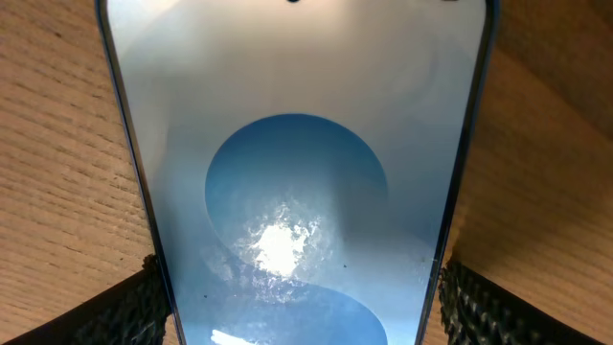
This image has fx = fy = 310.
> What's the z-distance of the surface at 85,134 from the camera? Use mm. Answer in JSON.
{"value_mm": 77}
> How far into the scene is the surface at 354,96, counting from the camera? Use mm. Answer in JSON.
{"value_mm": 70}
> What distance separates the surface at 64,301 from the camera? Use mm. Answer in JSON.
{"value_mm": 101}
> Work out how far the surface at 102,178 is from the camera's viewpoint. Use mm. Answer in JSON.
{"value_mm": 82}
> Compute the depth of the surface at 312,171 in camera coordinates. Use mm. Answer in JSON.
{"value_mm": 77}
